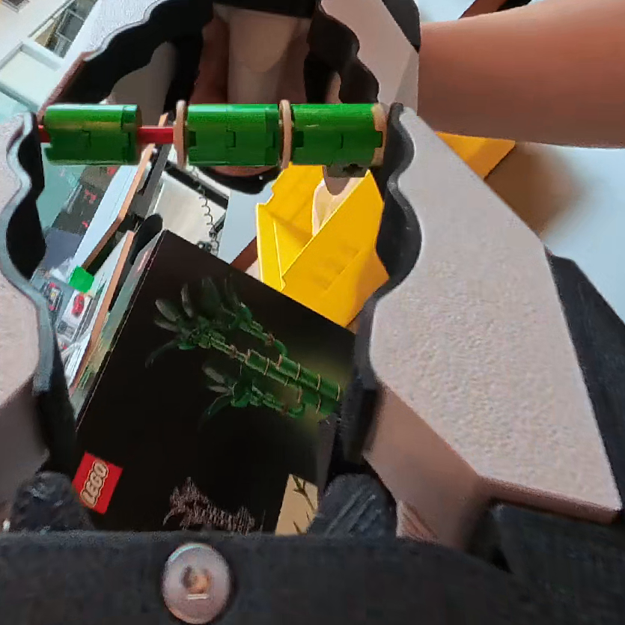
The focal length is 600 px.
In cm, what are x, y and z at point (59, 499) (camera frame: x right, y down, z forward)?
(-2.5, 1.8, 6.3)

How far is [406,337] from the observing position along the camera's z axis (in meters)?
0.082

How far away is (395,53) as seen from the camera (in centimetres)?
17.8

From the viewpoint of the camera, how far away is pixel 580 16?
0.315 meters

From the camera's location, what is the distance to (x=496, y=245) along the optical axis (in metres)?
0.096

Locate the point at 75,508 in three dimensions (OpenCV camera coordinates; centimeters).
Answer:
(-2.4, 1.9, 6.4)

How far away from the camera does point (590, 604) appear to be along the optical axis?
6.4cm

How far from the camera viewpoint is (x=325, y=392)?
0.466m

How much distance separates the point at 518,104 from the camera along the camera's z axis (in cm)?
32.8

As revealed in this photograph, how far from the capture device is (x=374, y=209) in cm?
60.0

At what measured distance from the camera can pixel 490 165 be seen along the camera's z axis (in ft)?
1.929
